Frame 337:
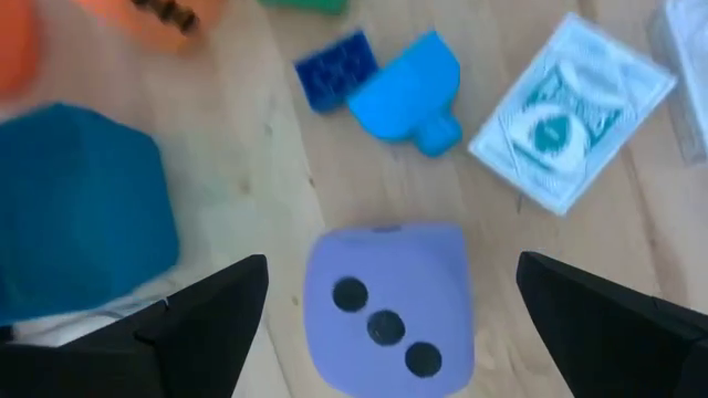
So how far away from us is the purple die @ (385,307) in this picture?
Its depth is about 16.0 centimeters.
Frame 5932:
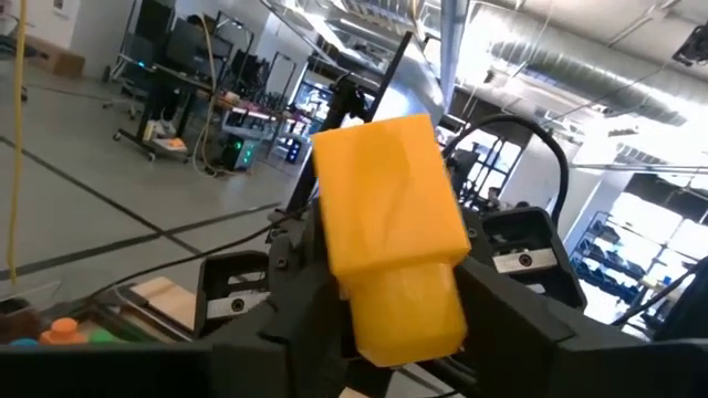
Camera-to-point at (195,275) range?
Maybe 236.0 centimeters.
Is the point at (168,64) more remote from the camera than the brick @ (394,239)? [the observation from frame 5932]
yep
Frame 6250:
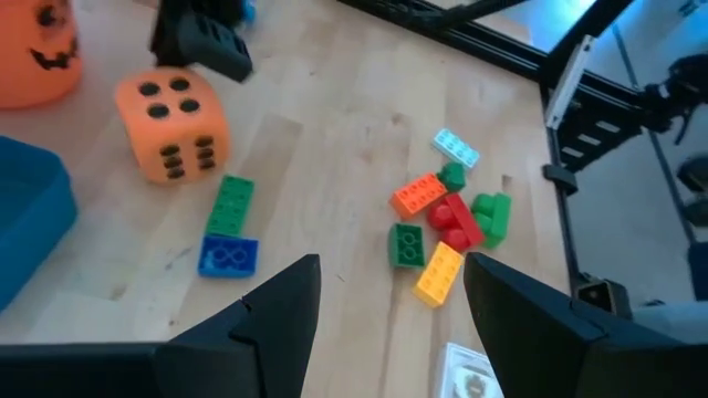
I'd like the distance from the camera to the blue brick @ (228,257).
The camera is 32.0 centimeters from the blue brick @ (228,257).
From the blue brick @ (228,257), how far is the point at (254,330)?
27.7 centimeters or so.
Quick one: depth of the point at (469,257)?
The camera is 10.4 centimeters from the point at (469,257).
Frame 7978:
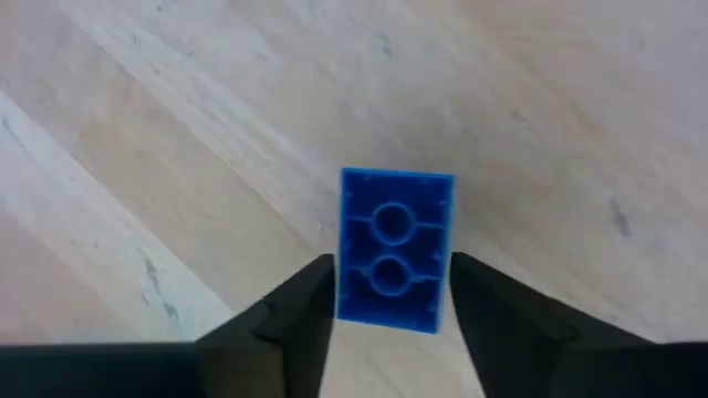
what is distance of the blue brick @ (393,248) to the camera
Looks like 10.1 centimeters.
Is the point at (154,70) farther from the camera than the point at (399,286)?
yep
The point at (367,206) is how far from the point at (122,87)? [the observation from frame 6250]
25.9 centimeters
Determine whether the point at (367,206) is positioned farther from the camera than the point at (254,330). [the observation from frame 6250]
yep
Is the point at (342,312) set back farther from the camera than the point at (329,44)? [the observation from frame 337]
nope
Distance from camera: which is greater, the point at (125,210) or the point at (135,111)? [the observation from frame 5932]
The point at (135,111) is the farther one.
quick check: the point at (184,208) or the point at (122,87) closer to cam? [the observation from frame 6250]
The point at (122,87) is closer to the camera.
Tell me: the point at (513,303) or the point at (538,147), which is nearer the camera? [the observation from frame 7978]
The point at (513,303).
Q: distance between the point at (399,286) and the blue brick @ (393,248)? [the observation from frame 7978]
It's about 1.1 centimeters.
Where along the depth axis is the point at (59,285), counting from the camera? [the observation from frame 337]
Close to 29.4 centimeters.
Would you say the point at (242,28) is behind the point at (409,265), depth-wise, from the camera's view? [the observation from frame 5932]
yep
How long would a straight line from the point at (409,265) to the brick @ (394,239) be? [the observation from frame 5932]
Around 0.8 centimeters, point to point.
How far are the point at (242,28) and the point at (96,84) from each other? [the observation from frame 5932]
Looks like 235.2 centimeters.
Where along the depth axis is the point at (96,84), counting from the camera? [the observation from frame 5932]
520.9 centimeters, roughly.
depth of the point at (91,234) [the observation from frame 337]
28.6 centimeters from the camera.
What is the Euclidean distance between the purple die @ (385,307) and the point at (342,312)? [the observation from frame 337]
~2.0 centimeters
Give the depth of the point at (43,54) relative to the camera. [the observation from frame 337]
Roughly 28.8 centimeters.
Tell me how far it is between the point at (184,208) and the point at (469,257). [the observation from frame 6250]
roughly 31.4 centimeters
